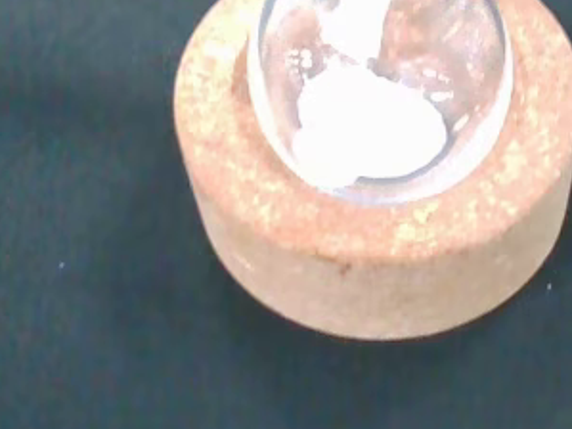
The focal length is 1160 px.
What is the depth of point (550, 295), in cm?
24.0
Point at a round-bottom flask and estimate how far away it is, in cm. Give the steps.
Position in the image: (381, 77)
Opposite edges: (249, 45), (507, 45)
Apparent size = 507 - 249 = 258 px
Real size: about 4.8 cm
Depth = focal length * real size / apparent size = 1160 * 4.8 / 258 = 21.6 cm
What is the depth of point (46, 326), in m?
0.232
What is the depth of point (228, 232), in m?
0.218
